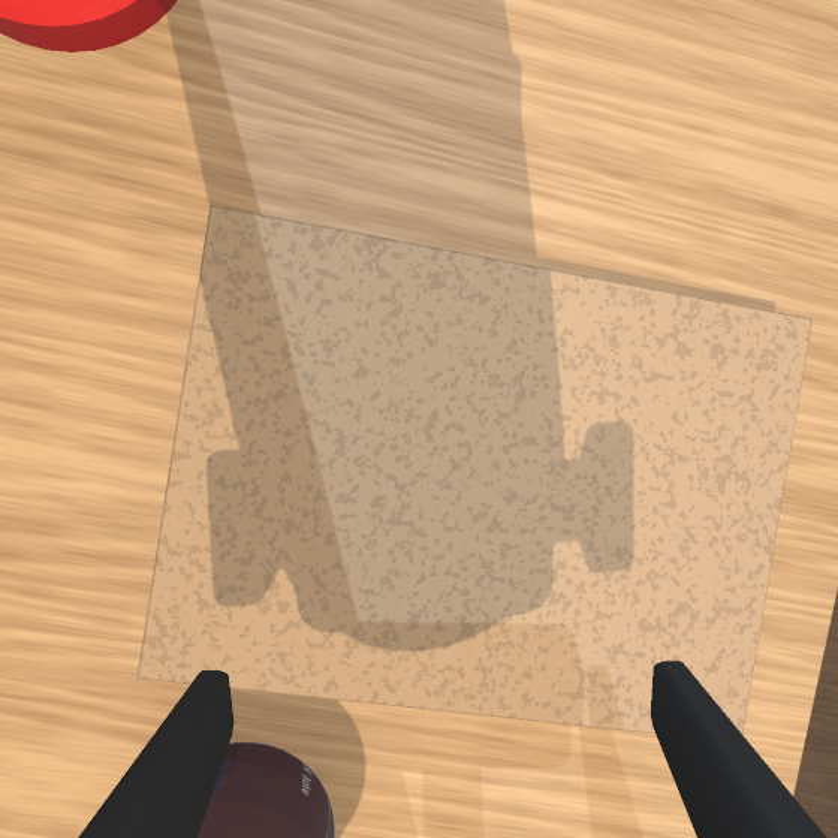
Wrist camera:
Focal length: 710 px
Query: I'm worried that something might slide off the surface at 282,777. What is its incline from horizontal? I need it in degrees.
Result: Around 90 degrees
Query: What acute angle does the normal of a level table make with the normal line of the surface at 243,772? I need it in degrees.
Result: Around 90 degrees
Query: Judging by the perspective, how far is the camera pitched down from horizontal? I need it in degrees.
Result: Around 83 degrees
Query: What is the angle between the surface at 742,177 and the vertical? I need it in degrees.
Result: Around 90 degrees
